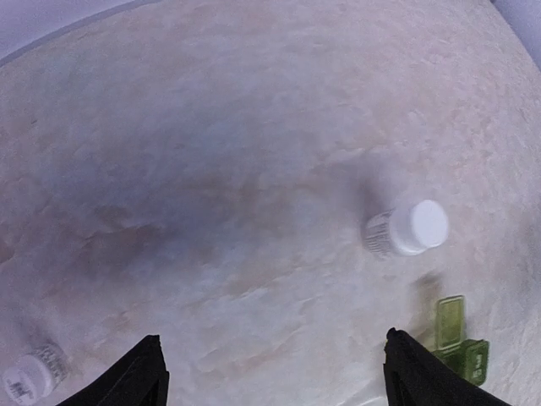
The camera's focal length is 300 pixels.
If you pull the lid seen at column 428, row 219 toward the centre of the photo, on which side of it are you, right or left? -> Left
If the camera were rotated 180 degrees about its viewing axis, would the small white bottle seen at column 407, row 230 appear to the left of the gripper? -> Yes
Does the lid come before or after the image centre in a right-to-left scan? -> Before
